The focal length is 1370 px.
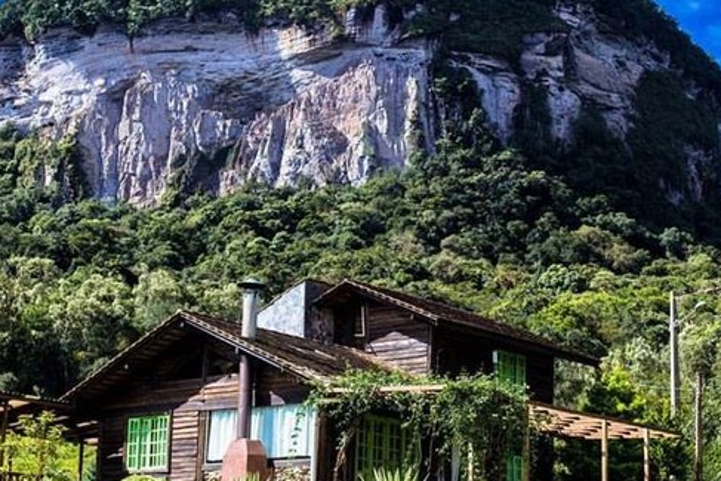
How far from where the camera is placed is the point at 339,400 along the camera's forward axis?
25.0 metres

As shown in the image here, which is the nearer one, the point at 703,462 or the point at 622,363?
the point at 703,462

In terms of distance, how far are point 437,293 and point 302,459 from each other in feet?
173

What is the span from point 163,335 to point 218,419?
6.72 ft

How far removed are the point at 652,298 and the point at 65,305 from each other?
105ft

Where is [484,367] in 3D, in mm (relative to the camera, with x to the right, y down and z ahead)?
(2764, 2830, 30636)

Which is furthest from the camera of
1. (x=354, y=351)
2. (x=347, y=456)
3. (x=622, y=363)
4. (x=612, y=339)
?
(x=612, y=339)

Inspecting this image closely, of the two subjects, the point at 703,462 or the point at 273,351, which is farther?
the point at 703,462

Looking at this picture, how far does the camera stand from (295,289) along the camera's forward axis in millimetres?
32764

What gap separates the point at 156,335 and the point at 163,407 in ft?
5.73

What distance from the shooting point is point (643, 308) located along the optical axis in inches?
2798

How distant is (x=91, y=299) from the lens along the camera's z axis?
6271 cm

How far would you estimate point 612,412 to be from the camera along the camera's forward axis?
33.8 meters

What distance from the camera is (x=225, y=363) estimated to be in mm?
27892

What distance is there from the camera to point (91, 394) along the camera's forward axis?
29369 millimetres

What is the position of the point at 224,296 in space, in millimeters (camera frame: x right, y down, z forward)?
(-6850, 2831, 68825)

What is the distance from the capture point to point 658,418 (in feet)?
112

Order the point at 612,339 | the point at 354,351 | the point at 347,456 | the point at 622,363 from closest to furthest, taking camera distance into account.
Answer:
the point at 347,456
the point at 354,351
the point at 622,363
the point at 612,339

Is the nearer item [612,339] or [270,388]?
[270,388]

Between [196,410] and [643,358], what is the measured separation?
30.3 meters

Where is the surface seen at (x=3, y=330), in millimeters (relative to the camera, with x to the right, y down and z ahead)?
(-14961, 3791, 57199)

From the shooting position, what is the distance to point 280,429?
86.4ft

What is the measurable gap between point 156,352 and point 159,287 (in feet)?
134
